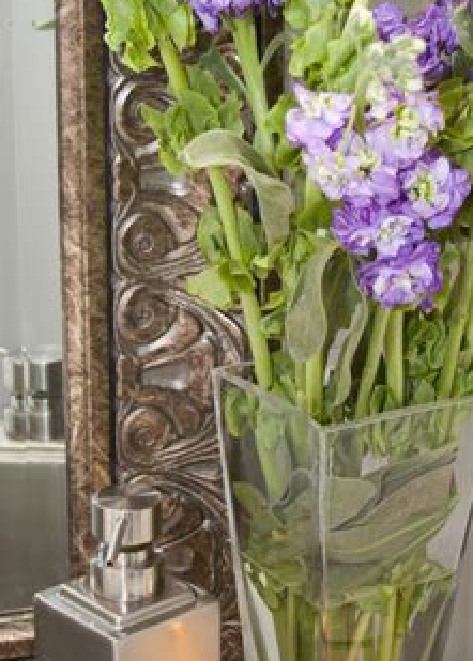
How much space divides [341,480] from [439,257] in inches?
4.7

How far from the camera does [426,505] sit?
2.90 ft

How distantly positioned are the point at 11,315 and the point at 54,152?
0.30 ft

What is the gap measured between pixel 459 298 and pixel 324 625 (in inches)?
7.1

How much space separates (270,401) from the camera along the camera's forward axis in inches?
34.0

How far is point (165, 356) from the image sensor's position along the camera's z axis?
0.95m

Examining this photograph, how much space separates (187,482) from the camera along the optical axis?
0.98m

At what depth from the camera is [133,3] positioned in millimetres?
815

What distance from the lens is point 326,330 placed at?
0.82 metres

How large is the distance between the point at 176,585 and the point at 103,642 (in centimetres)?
5

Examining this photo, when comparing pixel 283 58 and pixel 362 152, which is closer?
pixel 362 152

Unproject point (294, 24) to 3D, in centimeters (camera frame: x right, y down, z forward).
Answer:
(3, -14, 80)

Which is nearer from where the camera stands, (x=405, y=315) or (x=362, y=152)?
(x=362, y=152)

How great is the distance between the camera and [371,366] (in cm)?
85

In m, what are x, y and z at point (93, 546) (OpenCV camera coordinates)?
(-0.08, 0.12, 0.96)

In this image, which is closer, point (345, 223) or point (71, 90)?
point (345, 223)

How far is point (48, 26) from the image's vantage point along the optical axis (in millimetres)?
882

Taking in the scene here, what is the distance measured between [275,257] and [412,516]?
0.15 metres

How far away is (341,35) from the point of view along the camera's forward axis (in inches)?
30.4

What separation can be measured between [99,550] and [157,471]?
4.5 inches

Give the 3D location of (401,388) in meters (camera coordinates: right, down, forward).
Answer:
(0.08, 0.03, 0.86)
